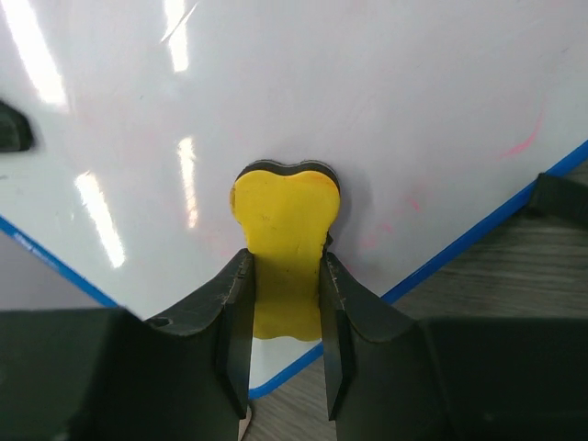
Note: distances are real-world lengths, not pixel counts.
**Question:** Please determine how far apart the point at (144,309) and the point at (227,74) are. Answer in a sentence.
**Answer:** I'd say 12 cm.

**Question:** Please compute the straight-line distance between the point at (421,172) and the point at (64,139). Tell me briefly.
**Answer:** roughly 15 cm

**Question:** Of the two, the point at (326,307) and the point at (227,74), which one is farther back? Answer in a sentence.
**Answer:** The more distant is the point at (227,74).

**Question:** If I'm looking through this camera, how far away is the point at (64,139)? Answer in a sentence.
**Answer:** I'd say 15 cm.

